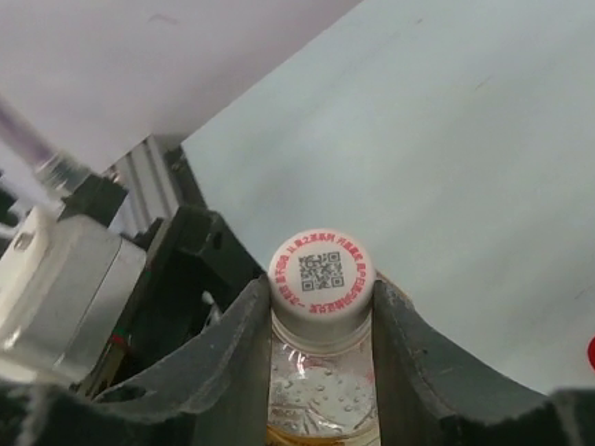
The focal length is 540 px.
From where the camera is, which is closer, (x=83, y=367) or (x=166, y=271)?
(x=83, y=367)

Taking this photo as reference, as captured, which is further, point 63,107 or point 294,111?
point 63,107

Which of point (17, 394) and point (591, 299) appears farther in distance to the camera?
point (591, 299)

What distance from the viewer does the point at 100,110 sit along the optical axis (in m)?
0.723

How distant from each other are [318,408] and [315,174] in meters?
0.416

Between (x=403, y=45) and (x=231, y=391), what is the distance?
0.592m

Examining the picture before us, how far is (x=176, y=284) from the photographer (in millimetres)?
227

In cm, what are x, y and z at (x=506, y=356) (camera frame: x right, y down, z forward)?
(15.4, 9.8, 38.5)

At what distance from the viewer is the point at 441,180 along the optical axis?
491mm

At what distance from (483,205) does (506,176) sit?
33 mm

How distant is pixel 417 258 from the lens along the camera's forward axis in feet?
1.519

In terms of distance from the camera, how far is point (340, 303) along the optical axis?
13.6cm

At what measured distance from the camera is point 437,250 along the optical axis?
45.7 centimetres

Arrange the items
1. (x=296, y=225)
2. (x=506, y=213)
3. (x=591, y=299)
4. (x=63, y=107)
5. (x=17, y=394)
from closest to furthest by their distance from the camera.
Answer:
(x=17, y=394)
(x=591, y=299)
(x=506, y=213)
(x=296, y=225)
(x=63, y=107)

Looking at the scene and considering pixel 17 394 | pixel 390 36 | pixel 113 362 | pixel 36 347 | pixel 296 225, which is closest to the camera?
pixel 17 394

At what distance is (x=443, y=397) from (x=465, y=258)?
38.9 cm

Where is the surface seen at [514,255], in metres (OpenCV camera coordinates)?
(0.174, 0.026, 0.420)

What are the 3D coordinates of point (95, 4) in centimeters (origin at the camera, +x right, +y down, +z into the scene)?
(-23.3, -25.3, 63.5)

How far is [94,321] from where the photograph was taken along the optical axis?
0.157 meters

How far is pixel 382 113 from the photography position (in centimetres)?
57.1

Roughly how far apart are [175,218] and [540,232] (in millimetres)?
314

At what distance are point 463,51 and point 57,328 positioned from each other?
51.9cm

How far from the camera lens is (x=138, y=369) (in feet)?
0.699
